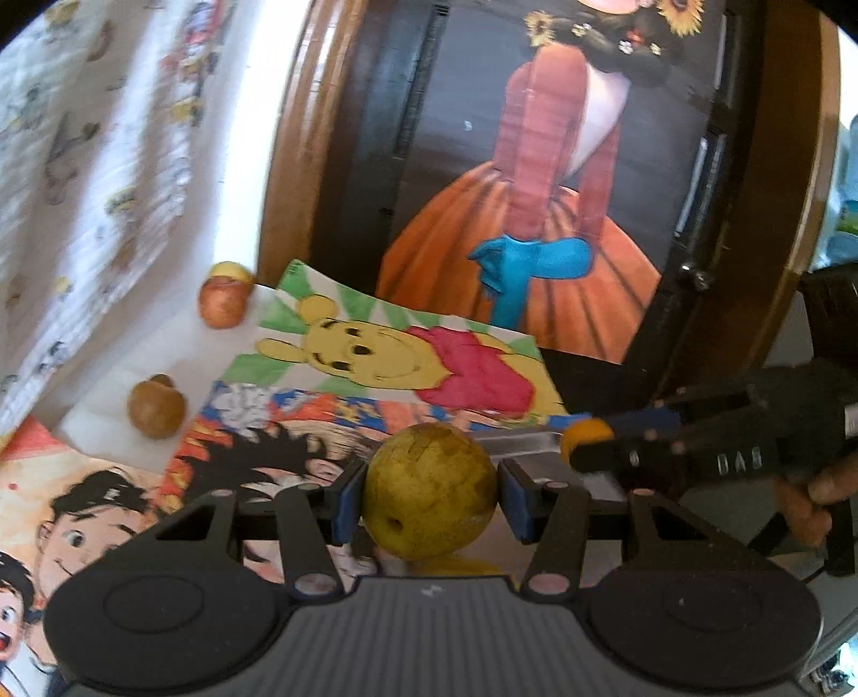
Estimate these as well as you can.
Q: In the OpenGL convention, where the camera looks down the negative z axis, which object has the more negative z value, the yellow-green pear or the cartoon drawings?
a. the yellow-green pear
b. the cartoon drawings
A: b
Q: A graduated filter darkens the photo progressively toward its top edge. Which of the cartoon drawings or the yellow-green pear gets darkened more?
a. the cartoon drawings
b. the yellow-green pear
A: a
